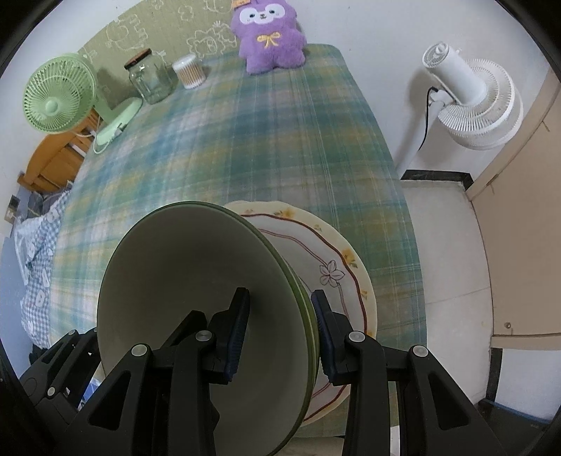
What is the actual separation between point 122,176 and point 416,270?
1.562 ft

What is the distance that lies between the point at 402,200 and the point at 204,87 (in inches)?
17.09

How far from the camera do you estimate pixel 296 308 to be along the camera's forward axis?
7.5 cm

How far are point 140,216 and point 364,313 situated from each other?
1.017 feet

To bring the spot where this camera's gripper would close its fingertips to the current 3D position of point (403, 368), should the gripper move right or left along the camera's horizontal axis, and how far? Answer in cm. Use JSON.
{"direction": "right", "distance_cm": 4.5}

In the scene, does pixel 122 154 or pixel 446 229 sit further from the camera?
pixel 446 229

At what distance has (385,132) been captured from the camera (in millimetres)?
671

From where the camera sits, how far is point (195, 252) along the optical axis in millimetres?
116

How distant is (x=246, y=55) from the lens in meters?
0.309

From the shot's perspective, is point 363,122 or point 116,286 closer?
point 116,286

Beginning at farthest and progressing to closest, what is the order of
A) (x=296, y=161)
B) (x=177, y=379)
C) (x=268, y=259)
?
(x=296, y=161) > (x=268, y=259) > (x=177, y=379)

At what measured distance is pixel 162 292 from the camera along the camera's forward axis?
12.1 centimetres

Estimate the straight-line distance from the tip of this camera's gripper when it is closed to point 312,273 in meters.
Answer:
0.042

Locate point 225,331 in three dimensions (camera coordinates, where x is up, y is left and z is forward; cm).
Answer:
(-3.7, 2.2, 8.1)

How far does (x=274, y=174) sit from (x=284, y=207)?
0.265 feet

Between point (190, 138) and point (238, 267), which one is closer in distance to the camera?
point (238, 267)

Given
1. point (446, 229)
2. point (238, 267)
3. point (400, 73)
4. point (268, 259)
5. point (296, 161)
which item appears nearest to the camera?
point (268, 259)

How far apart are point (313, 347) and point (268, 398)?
2.17 inches

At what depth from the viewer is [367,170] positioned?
0.759 feet

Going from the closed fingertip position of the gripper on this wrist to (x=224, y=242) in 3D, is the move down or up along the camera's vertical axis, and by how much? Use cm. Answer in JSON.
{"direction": "up", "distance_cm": 3.5}

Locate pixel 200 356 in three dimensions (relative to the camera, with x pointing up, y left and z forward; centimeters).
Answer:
(-4.2, 2.8, 6.6)

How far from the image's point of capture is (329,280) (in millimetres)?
155

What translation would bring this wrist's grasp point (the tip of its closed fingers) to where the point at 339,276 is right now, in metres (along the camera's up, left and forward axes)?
(0.010, -0.043, 0.022)

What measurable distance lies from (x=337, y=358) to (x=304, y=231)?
11.1cm

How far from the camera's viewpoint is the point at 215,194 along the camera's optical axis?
25.6 centimetres

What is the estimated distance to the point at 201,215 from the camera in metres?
0.095

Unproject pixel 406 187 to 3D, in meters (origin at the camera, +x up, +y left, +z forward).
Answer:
(0.282, -0.672, 0.971)
